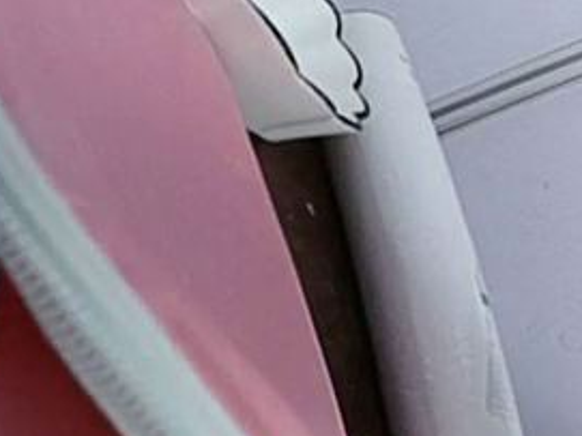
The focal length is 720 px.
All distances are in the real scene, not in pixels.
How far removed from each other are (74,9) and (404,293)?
0.700ft

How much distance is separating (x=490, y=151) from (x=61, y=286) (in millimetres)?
710

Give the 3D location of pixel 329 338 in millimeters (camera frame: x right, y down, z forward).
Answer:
(18, 54, 322)

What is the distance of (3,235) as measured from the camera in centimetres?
7.0

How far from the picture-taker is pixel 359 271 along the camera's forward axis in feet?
1.23

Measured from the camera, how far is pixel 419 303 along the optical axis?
34.0 cm

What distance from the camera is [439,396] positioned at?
32.1cm

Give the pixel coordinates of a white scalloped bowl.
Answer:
(258, 3)

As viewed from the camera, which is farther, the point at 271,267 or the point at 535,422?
the point at 535,422

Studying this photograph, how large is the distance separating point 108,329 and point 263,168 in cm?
26.1

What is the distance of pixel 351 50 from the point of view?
1.305 feet

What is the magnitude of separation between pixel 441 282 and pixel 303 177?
0.294ft

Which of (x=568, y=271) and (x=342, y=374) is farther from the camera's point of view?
(x=568, y=271)

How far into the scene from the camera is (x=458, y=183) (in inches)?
29.28

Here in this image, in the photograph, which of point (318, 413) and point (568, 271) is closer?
point (318, 413)

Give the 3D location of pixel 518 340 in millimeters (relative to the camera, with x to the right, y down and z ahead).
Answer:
(226, 112, 683)

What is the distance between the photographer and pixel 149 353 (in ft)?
0.24

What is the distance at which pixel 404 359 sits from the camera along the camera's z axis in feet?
1.10
